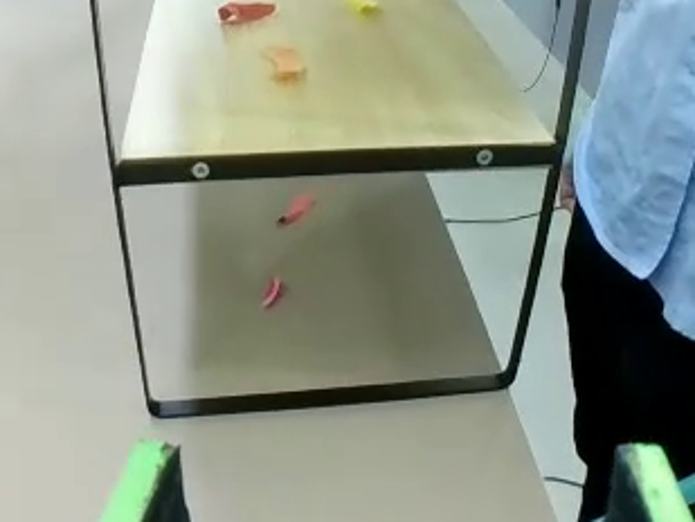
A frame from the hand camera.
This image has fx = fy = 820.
Give me the depth of the spot at column 149, row 307.
1) 33.6 inches
2) 20.7 inches
2)
Between the spot at column 131, row 217 and the shelf @ column 320, row 75, how far is it?
1) 10.4 inches
2) 22.8 inches
3) 4.7 inches
4) 50.0 inches
1)
How far into the scene is the shelf @ column 320, row 75, counting from the camera?
1) 15.9 inches
2) 9.5 inches
1)
Compared to the spot at column 437, row 158, how much farther from the lens is the spot at column 675, row 273?
1) 2.5 inches
2) 7.2 inches
3) 12.2 inches
4) 4.3 inches
2)
